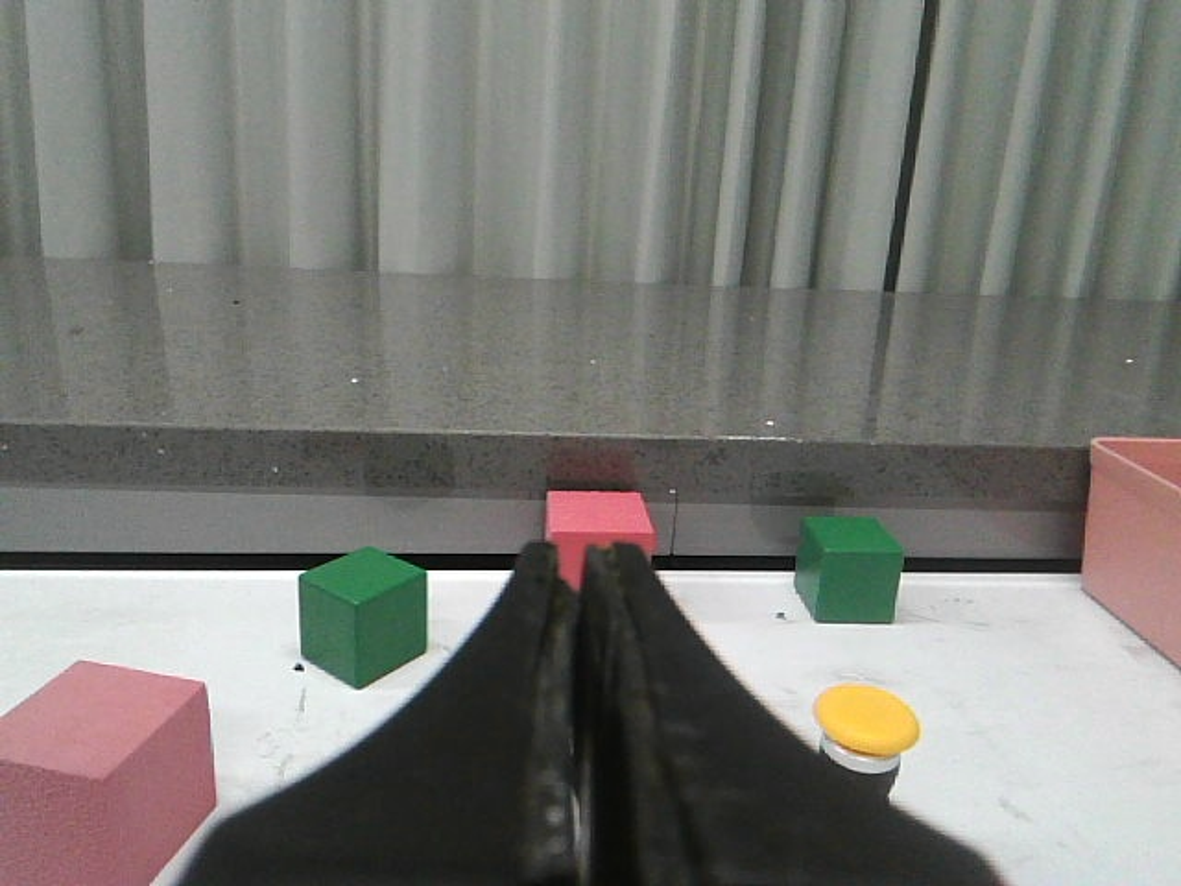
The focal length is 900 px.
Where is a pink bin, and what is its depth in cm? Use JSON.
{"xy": [1133, 508], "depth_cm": 54.5}
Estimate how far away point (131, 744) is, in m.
0.326
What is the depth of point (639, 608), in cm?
10.0
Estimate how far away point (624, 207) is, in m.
1.189
